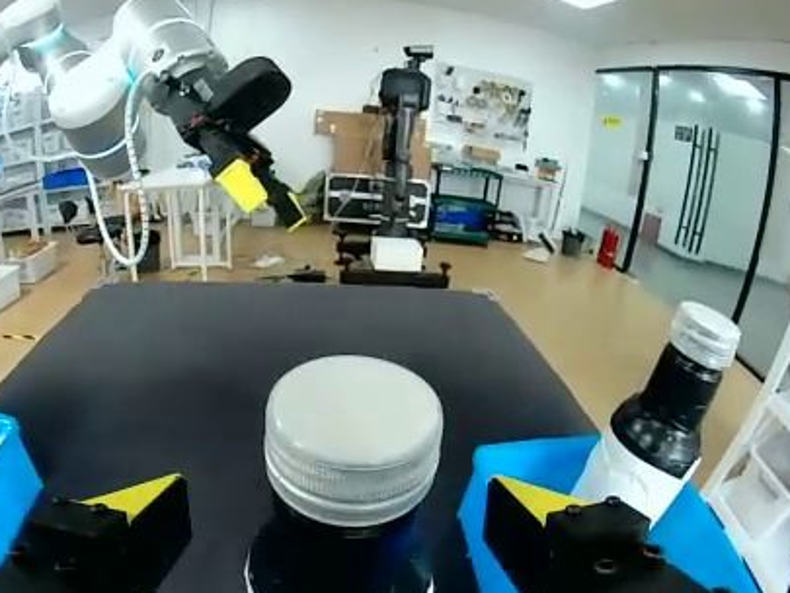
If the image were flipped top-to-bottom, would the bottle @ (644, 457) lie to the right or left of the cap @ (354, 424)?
right
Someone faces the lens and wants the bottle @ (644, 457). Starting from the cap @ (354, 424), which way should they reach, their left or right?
left
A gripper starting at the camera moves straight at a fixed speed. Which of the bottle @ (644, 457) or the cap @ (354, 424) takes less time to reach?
the cap
